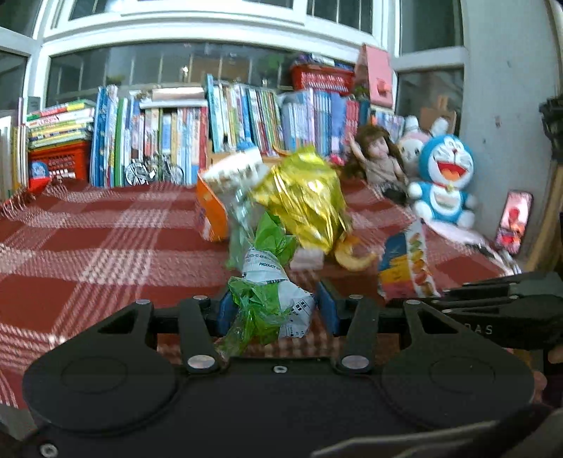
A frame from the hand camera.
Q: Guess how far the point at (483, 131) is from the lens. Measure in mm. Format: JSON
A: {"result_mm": 546}
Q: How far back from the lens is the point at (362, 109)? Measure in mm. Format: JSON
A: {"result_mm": 818}
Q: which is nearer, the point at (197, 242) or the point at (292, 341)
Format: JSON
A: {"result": "point at (292, 341)"}
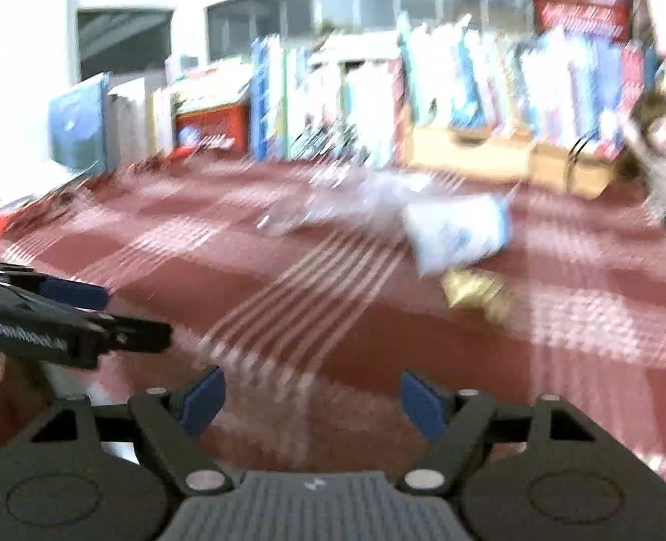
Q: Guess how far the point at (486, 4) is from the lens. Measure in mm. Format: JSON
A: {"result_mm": 733}
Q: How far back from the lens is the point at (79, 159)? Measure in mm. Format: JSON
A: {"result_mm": 658}
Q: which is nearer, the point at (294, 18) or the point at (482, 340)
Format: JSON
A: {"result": "point at (482, 340)"}
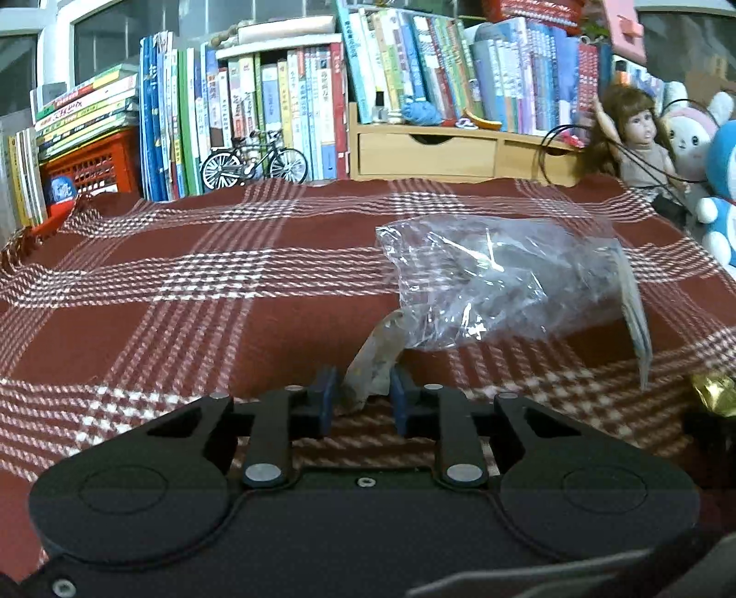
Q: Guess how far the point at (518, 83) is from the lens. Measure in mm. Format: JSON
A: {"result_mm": 475}
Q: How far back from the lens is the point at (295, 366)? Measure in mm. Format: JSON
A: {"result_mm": 179}
